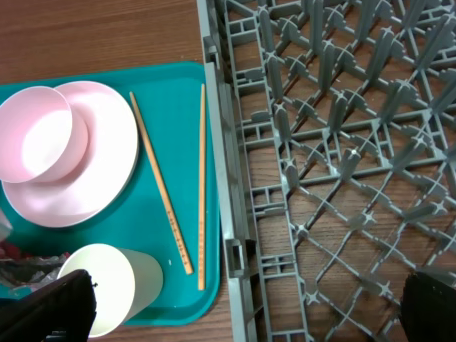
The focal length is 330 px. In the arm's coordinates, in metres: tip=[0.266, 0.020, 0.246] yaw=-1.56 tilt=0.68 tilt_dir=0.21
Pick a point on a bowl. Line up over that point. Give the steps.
Bowl: pixel (35, 137)
Where the gripper would land: (285, 260)
Offset right in the image ≈ -0.325 m
Offset up in the image ≈ 0.153 m
Image right, in the arm's axes = (cos(yaw), sin(yaw)) = (cos(-1.56), sin(-1.56)) = (0.011, -1.000)
Image up, in the arm's axes = (-sin(yaw), cos(yaw)) = (1.000, 0.011)
Move = offset right * image right + offset up * image up = -0.325 * (0.011, -1.000) + 0.153 * (1.000, 0.011) = (0.149, 0.327) m
New position = tip + move = (0.266, 0.020) + (0.149, 0.327) = (0.415, 0.347) m
Length of the move = sqrt(0.149^2 + 0.327^2) = 0.359 m
Lined up already (within 0.02 m)? 0.359 >= 0.02, so no
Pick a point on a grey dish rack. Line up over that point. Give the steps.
Grey dish rack: pixel (391, 91)
Where the gripper would land: (285, 260)
Offset right in the image ≈ 0.100 m
Offset up in the image ≈ 0.148 m
Image right, in the arm's axes = (cos(yaw), sin(yaw)) = (cos(-1.56), sin(-1.56)) = (0.011, -1.000)
Image up, in the arm's axes = (-sin(yaw), cos(yaw)) = (1.000, 0.011)
Move = offset right * image right + offset up * image up = 0.100 * (0.011, -1.000) + 0.148 * (1.000, 0.011) = (0.149, -0.098) m
New position = tip + move = (0.266, 0.020) + (0.149, -0.098) = (0.415, -0.078) m
Length of the move = sqrt(0.149^2 + (-0.098)^2) = 0.178 m
Lined up already (within 0.02 m)? 0.178 >= 0.02, so no
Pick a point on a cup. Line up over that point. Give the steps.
Cup: pixel (124, 270)
Where the gripper would land: (285, 260)
Offset right in the image ≈ -0.134 m
Offset up in the image ≈ -0.008 m
Image right, in the arm's axes = (cos(yaw), sin(yaw)) = (cos(-1.56), sin(-1.56)) = (0.011, -1.000)
Image up, in the arm's axes = (-sin(yaw), cos(yaw)) = (1.000, 0.011)
Move = offset right * image right + offset up * image up = -0.134 * (0.011, -1.000) + (-0.008) * (1.000, 0.011) = (-0.009, 0.134) m
New position = tip + move = (0.266, 0.020) + (-0.009, 0.134) = (0.257, 0.154) m
Length of the move = sqrt((-0.009)^2 + 0.134^2) = 0.134 m
Lined up already (within 0.02 m)? 0.134 >= 0.02, so no
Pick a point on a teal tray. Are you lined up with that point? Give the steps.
Teal tray: pixel (131, 226)
Where the gripper would land: (285, 260)
Offset right in the image ≈ -0.178 m
Offset up in the image ≈ 0.036 m
Image right, in the arm's axes = (cos(yaw), sin(yaw)) = (cos(-1.56), sin(-1.56)) = (0.011, -1.000)
Image up, in the arm's axes = (-sin(yaw), cos(yaw)) = (1.000, 0.011)
Move = offset right * image right + offset up * image up = -0.178 * (0.011, -1.000) + 0.036 * (1.000, 0.011) = (0.034, 0.178) m
New position = tip + move = (0.266, 0.020) + (0.034, 0.178) = (0.300, 0.198) m
Length of the move = sqrt(0.034^2 + 0.178^2) = 0.181 m
Lined up (within 0.02 m)? 0.181 >= 0.02, so no
